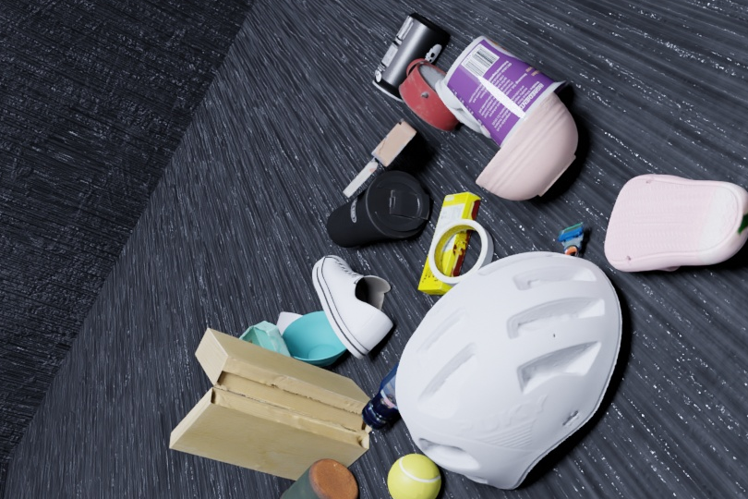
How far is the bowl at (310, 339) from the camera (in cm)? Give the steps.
Edge pixels: (298, 316), (328, 366)
Physical size across the line of sight ≈ 9.6 cm
Size in the image = √((328 - 298)² + (366 - 316)²) = 58 px
Focal length ≈ 850 px
Depth = focal length · physical size / size in the image = 850 · 9.6 / 58 = 140.7 cm
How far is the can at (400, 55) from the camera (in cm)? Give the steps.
Edge pixels: (431, 21), (387, 94)
Physical size across the line of sight ≈ 15.3 cm
Size in the image = √((431 - 387)² + (94 - 21)²) = 85 px
Depth = focal length · physical size / size in the image = 850 · 15.3 / 85 = 153.0 cm
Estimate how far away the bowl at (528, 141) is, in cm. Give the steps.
Edge pixels: (565, 106), (489, 192)
Physical size across the line of sight ≈ 14.4 cm
Size in the image = √((565 - 489)² + (192 - 106)²) = 115 px
Depth = focal length · physical size / size in the image = 850 · 14.4 / 115 = 106.4 cm
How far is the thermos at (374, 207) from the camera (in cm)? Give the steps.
Edge pixels: (330, 214), (431, 214)
Physical size across the line of sight ≈ 16.5 cm
Size in the image = 431 - 330 = 101 px
Depth = focal length · physical size / size in the image = 850 · 16.5 / 101 = 138.9 cm
